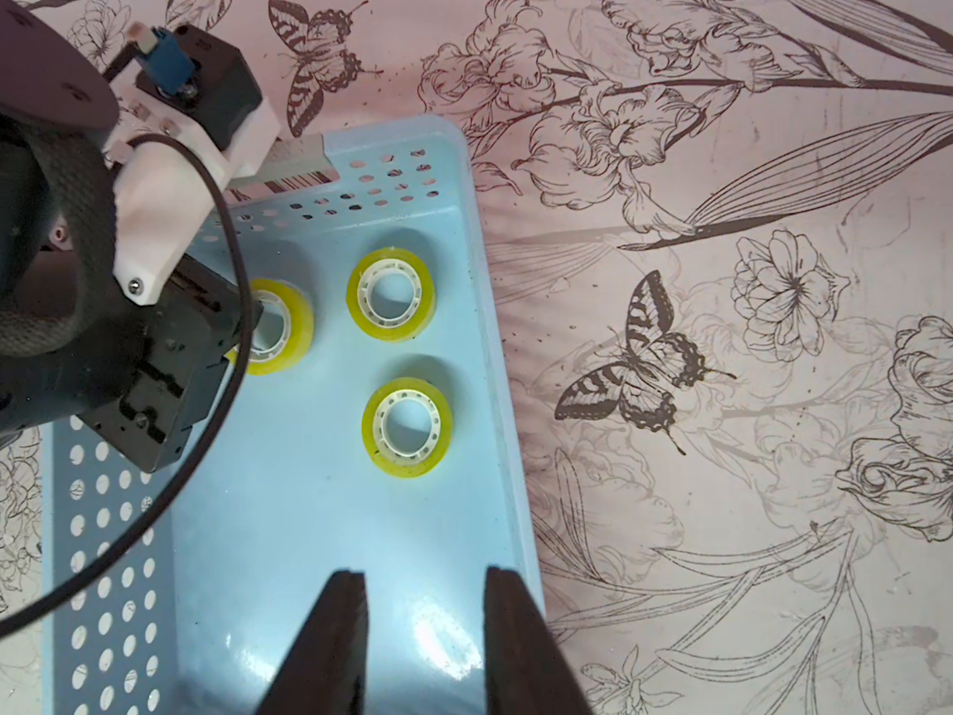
To center the gripper on the box near (297, 531), go left or right?
[A] right
[B] left
Answer: B
How deep is the box near (297, 531) relative to the fingertips, in the gripper's pointing direction?
[A] 279mm
[B] 160mm
Answer: B
